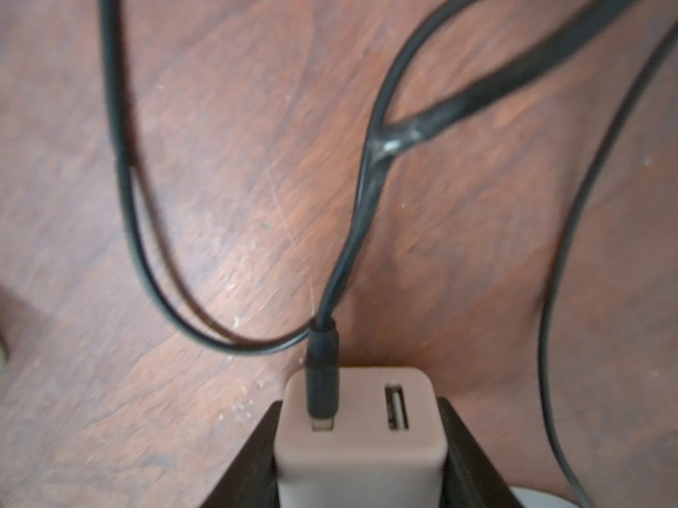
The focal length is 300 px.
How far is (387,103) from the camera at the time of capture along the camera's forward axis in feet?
0.218

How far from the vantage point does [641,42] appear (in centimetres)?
6.1

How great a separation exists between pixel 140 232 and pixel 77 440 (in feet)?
0.274

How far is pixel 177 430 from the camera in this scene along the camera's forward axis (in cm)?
11.1

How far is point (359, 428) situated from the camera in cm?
7.6

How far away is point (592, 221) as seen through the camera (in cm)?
7.7

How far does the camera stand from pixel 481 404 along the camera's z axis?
104 millimetres

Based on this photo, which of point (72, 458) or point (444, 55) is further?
point (72, 458)

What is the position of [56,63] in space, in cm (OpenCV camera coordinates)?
(-5.7, -3.7, 6.6)

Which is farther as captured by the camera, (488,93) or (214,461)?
(214,461)

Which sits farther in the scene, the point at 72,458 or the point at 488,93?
the point at 72,458

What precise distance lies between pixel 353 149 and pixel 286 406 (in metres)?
0.063

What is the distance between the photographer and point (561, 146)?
7.0cm

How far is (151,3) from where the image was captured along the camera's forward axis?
0.061m

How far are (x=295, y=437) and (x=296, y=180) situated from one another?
57 mm

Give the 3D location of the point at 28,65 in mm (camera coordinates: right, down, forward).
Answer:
(-63, -36, 66)

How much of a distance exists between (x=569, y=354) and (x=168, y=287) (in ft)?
0.410

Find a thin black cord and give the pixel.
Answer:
[350,241]

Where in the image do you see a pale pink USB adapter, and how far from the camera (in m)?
[361,448], 0.072 m
